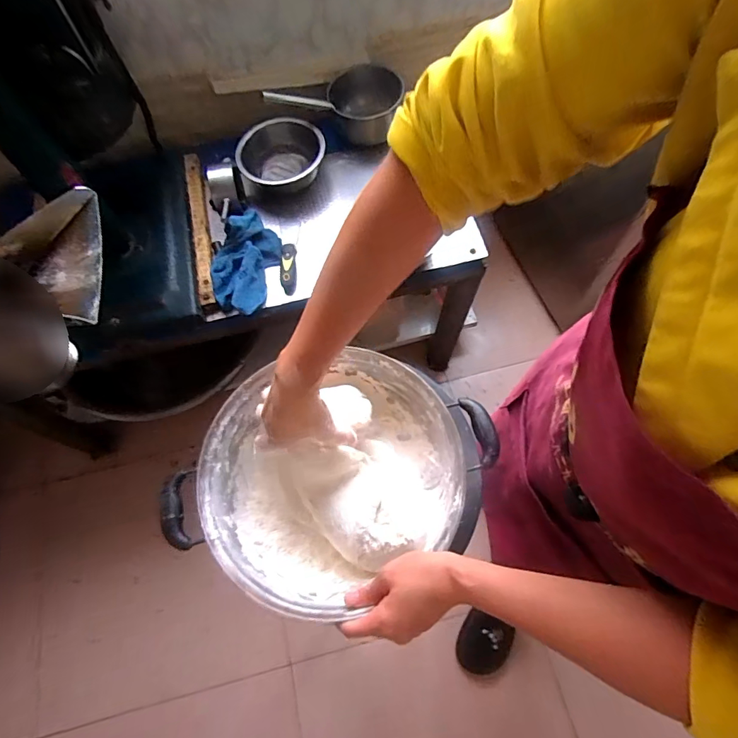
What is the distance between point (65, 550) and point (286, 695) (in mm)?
704

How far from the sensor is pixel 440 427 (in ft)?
1.601

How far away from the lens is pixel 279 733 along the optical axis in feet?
3.771

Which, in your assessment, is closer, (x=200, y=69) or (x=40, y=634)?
(x=200, y=69)

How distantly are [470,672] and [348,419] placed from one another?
85.1cm

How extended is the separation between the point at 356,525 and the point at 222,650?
922 millimetres

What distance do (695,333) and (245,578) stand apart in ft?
1.350

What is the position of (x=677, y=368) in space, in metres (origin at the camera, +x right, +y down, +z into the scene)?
(0.130, 0.000, 0.189)

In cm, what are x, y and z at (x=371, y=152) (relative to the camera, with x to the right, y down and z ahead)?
(0.5, -48.8, 101.5)

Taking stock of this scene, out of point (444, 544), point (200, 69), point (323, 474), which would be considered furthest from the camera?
point (200, 69)

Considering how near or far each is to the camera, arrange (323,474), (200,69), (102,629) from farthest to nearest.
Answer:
(102,629)
(200,69)
(323,474)

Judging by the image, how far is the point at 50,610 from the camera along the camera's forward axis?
1118mm

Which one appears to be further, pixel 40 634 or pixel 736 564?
pixel 40 634

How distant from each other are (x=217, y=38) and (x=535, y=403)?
3.169 ft

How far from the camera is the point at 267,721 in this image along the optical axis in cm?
116.0

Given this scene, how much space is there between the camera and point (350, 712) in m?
1.187

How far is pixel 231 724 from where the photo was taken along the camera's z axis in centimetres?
114.4

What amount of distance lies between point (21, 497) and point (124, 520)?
279 millimetres

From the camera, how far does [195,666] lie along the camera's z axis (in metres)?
1.067

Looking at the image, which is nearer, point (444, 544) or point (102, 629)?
point (444, 544)

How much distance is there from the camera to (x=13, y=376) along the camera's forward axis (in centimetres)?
56.0

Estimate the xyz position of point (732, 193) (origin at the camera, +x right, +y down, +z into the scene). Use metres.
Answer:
(0.134, -0.064, 0.166)

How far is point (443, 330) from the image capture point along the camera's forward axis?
1.267m
